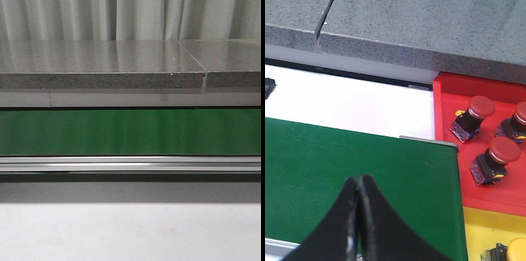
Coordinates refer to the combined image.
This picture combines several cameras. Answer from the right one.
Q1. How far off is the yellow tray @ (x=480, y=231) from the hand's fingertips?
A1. The gap from the gripper tips to the yellow tray @ (x=480, y=231) is around 31 cm.

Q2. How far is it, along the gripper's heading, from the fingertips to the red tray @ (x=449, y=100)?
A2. Counting only the direction the gripper points, the red tray @ (x=449, y=100) is ahead of the jaw tips by 39 cm.

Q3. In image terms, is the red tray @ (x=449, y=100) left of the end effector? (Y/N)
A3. N

